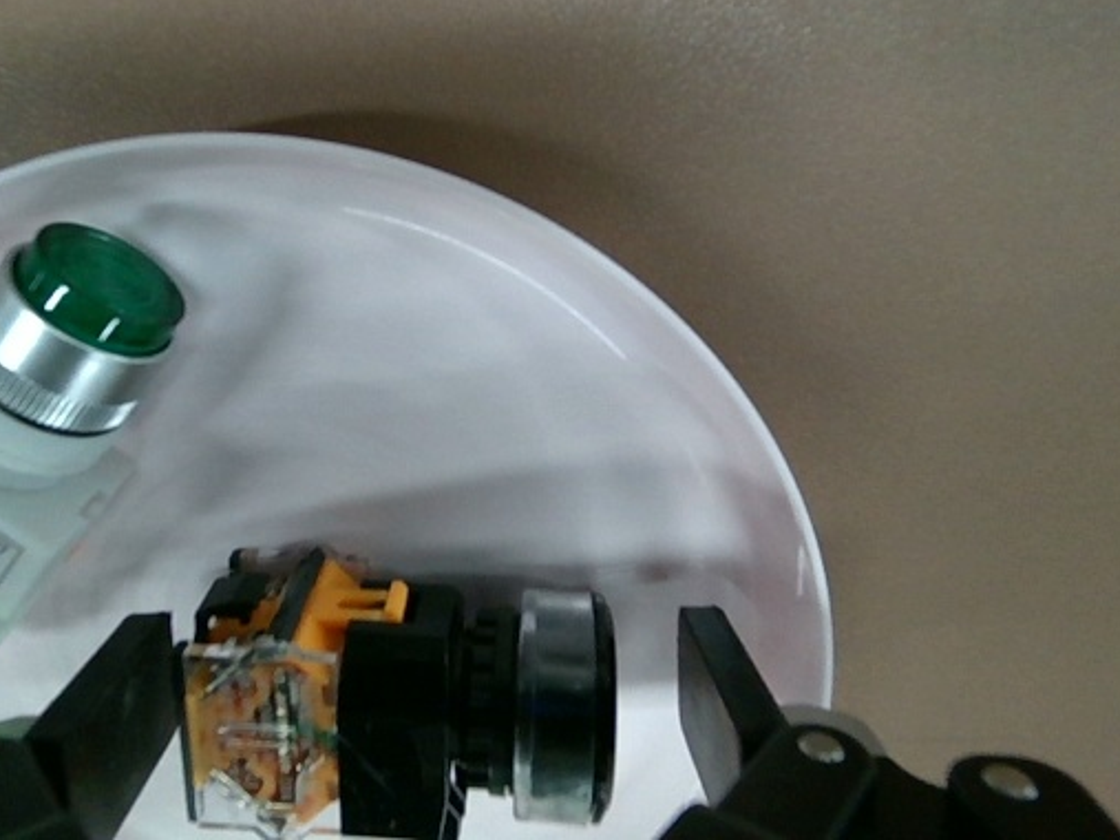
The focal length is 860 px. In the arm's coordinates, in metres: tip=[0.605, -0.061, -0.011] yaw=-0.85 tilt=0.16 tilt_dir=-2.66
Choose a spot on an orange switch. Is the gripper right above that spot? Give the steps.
Orange switch: pixel (400, 708)
Where the gripper would land: (425, 624)
Error right in the picture ≈ -0.001 m
Error up in the picture ≈ 0.010 m, after correcting for the viewing angle (in raw pixels, the point is below the landing spot)
Picture right, in the arm's axes = (cos(yaw), sin(yaw)) = (cos(-0.85), sin(-0.85)) = (0.660, -0.751)
Picture up, in the arm's axes = (-sin(yaw), cos(yaw)) = (0.751, 0.660)
Move = error right × picture right + error up × picture up = -0.001 × (0.660, -0.751) + 0.010 × (0.751, 0.660) = (0.007, 0.007) m
New position = tip + move = (0.605, -0.061) + (0.007, 0.007) = (0.612, -0.054) m
Distance to move = √(0.007² + 0.007²) = 0.010 m
Lined up (within 0.02 m)? 0.010 < 0.02, so yes
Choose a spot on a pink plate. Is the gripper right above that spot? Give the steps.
Pink plate: pixel (500, 354)
Where the gripper would land: (425, 624)
Error right in the picture ≈ 0.014 m
Error up in the picture ≈ 0.057 m
Picture right, in the arm's axes = (cos(yaw), sin(yaw)) = (cos(-0.85), sin(-0.85)) = (0.660, -0.751)
Picture up, in the arm's axes = (-sin(yaw), cos(yaw)) = (0.751, 0.660)
Move = error right × picture right + error up × picture up = 0.014 × (0.660, -0.751) + 0.057 × (0.751, 0.660) = (0.052, 0.027) m
New position = tip + move = (0.605, -0.061) + (0.052, 0.027) = (0.657, -0.034) m
Distance to move = √(0.052² + 0.027²) = 0.059 m
Lined up (within 0.02 m)? 0.059 ≥ 0.02, so no
